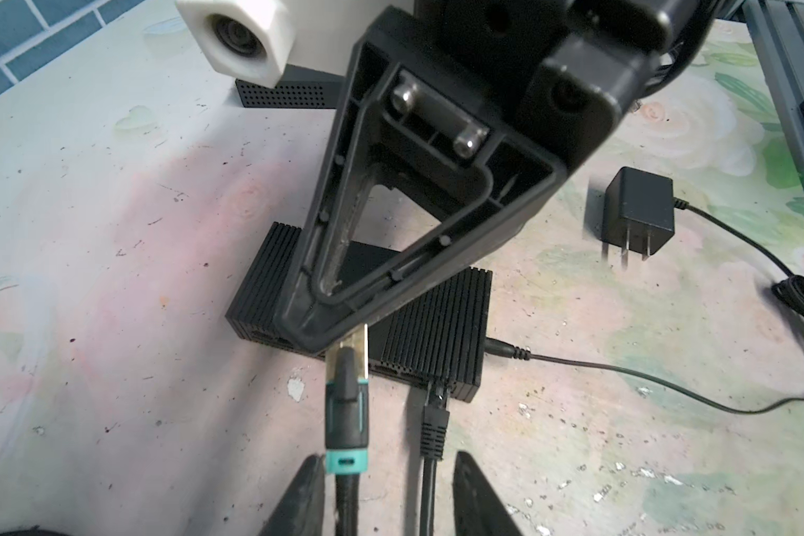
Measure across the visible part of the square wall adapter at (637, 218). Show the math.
Physical size ≈ 5.6 cm
Edges: (630, 250), (649, 172)
Size in the image = sqrt((649 - 630)^2 + (250 - 172)^2) = 80 px
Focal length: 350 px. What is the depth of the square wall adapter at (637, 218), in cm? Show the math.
Distance = focal length * physical size / size in the image = 350 * 5.6 / 80 = 24.5 cm
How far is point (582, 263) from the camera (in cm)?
24.3
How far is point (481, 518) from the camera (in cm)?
6.9
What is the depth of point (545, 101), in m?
0.073
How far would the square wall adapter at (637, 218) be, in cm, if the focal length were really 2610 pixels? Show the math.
Distance = focal length * physical size / size in the image = 2610 * 5.6 / 80 = 182.7 cm
